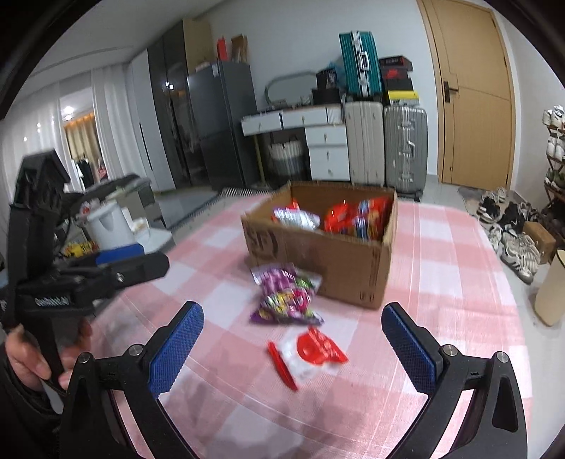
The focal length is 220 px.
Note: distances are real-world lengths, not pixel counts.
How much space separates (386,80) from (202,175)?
230.4cm

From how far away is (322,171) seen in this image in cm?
184.5

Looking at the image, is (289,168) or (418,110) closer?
(418,110)

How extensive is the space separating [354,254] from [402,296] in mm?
116

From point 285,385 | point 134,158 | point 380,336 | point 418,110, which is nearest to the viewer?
point 285,385

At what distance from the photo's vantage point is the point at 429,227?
1.277 ft

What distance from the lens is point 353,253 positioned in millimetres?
219

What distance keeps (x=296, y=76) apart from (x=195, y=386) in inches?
94.41

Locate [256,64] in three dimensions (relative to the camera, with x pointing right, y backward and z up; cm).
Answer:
(-40.1, -176.3, 198.3)

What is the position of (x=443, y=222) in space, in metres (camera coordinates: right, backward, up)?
(0.335, -0.396, 0.047)

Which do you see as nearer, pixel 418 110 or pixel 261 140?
pixel 418 110

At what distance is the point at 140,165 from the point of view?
8.418ft

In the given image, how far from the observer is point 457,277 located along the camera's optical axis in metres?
0.267

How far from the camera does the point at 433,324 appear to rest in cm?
21.6

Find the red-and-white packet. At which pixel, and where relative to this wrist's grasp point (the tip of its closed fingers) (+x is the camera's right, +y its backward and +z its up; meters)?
(311, 355), offset (0.019, -0.085, -0.085)

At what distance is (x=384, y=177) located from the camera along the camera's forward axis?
1631 millimetres

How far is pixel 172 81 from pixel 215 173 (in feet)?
4.469

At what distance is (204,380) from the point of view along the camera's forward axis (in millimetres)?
202
